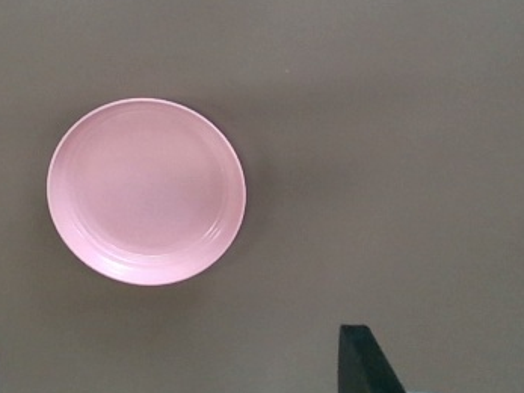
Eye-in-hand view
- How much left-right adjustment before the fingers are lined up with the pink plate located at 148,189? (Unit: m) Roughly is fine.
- Something like 0.05 m to the left.
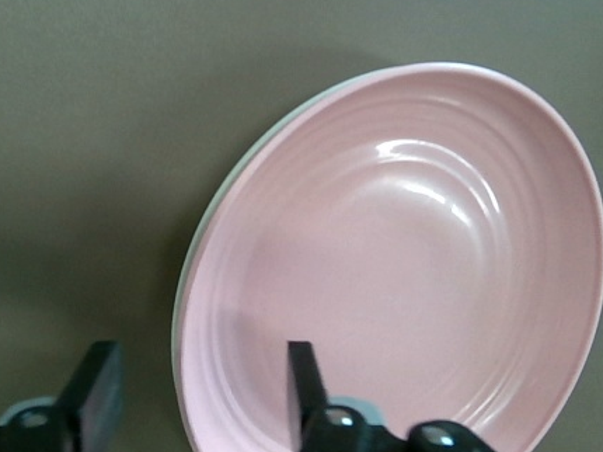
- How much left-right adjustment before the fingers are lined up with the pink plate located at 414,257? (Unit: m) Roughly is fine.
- Something like 0.09 m to the right.
